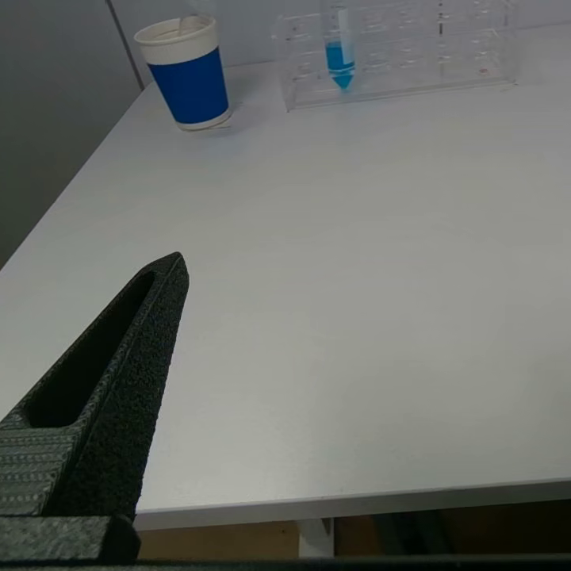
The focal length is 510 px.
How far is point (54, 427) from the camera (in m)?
0.08
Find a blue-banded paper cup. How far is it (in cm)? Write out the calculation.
Location: (178, 50)
Edges: (155, 80), (221, 67)
Span in the image = sqrt((221 - 155)^2 + (80 - 67)^2) = 67 px
True span: about 6.3 cm
Depth = focal length * true span / span in the image = 510 * 6.3 / 67 = 48.0 cm
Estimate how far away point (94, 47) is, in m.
0.70
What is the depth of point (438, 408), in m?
0.25
